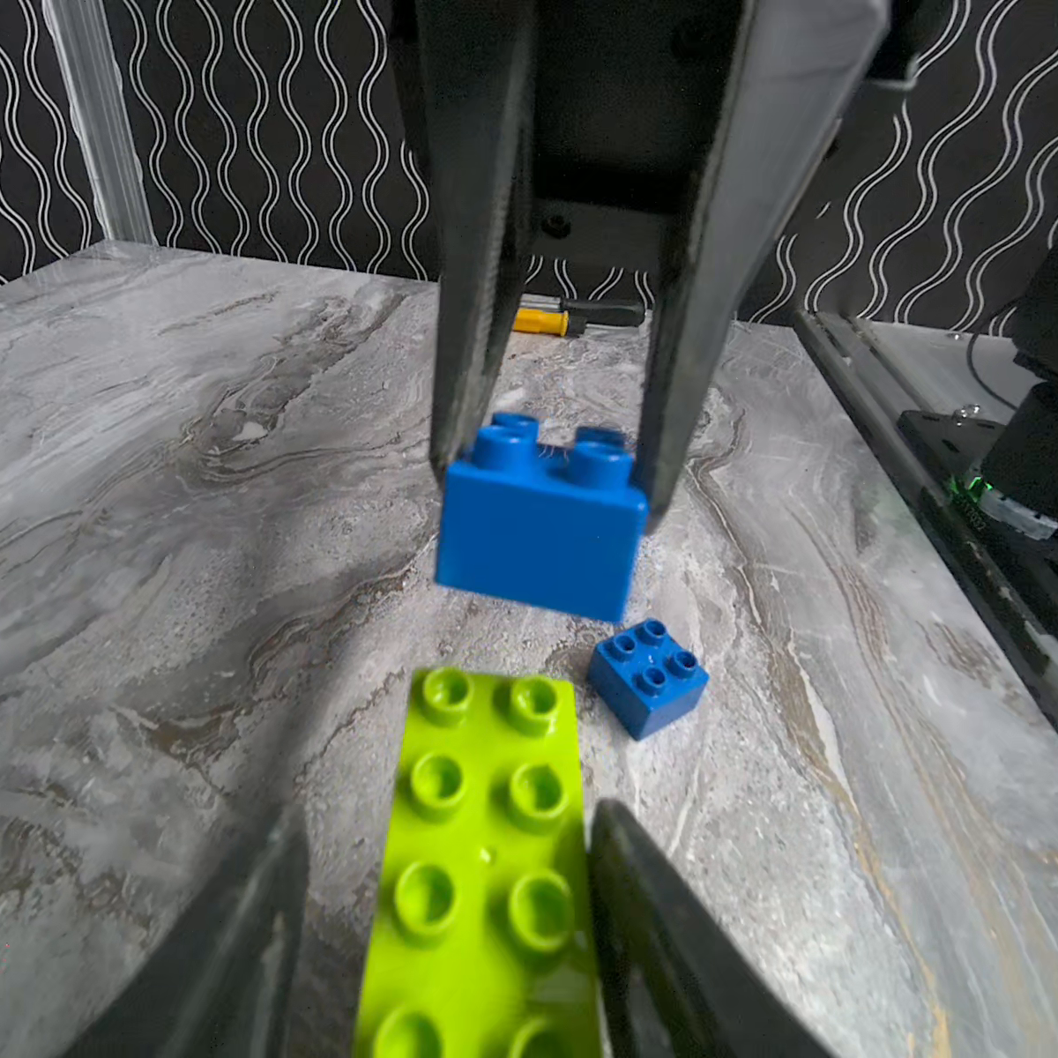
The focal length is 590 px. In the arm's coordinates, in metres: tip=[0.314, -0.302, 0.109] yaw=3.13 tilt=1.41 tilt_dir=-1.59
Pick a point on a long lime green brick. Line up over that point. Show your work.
Long lime green brick: at (481, 953)
Spot straight below the gripper: (449, 834)
Gap right in the picture: about 0.003 m
Gap up in the picture: about -0.019 m
Picture right, in the arm's axes = (cos(yaw), sin(yaw)) = (cos(3.13), sin(3.13)) = (-1.000, 0.012)
Picture up, in the arm's axes = (-sin(yaw), cos(yaw)) = (-0.012, -1.000)
Move = gap right * picture right + gap up * picture up = 0.003 * (-1.000, 0.012) + (-0.019) * (-0.012, -1.000) = (-0.003, 0.019) m
New position = tip + move = (0.314, -0.302) + (-0.003, 0.019) = (0.311, -0.283) m
Length of the move = sqrt((-0.003)^2 + 0.019^2) = 0.019 m
Lined up already (within 0.02 m)? 0.019 < 0.02, so yes
